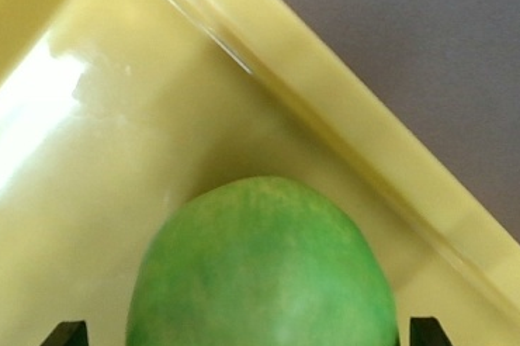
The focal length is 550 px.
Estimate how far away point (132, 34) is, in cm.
16.3
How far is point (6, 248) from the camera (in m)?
0.189
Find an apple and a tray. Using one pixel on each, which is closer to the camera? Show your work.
Apple: pixel (262, 321), depth ≈ 12.4 cm
Tray: pixel (44, 116), depth ≈ 17.2 cm
Compare the depths: 12.4 < 17.2
Answer: apple
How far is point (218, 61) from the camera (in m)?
0.167
